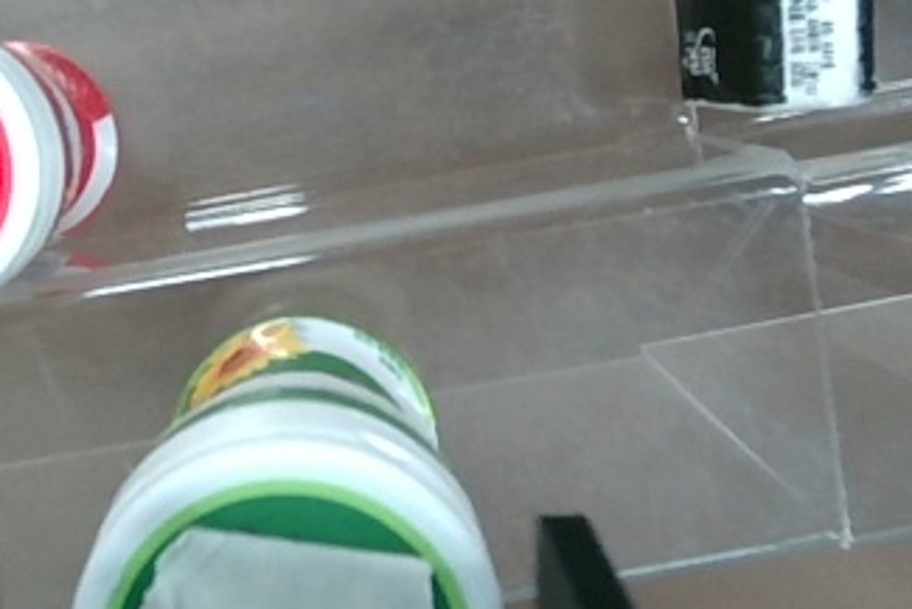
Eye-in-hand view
Question: How far into the scene is the green gum near (282, 607), counting from the camera?
A. 0.13 meters
B. 0.06 meters
C. 0.28 meters
Answer: A

